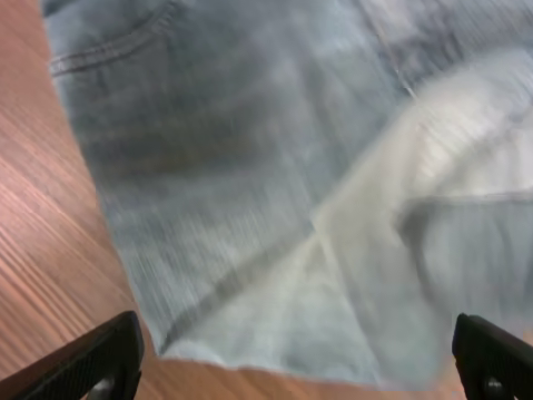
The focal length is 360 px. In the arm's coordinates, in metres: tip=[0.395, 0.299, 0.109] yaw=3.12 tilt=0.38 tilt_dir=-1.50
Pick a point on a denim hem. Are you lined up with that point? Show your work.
Denim hem: pixel (287, 277)
Where the gripper would land: (314, 249)
Error right in the image ≈ -0.016 m
Error up in the image ≈ -0.017 m
Image right, in the arm's axes = (cos(yaw), sin(yaw)) = (cos(3.12), sin(3.12)) = (-1.000, 0.022)
Image up, in the arm's axes = (-sin(yaw), cos(yaw)) = (-0.022, -1.000)
Move = error right × image right + error up × image up = -0.016 × (-1.000, 0.022) + (-0.017) × (-0.022, -1.000) = (0.016, 0.017) m
Goal = tip + move = (0.395, 0.299) + (0.016, 0.017) = (0.411, 0.316) m
Length of the move = √(0.016² + 0.017²) = 0.023 m
Lined up (within 0.02 m)? 0.023 ≥ 0.02, so no
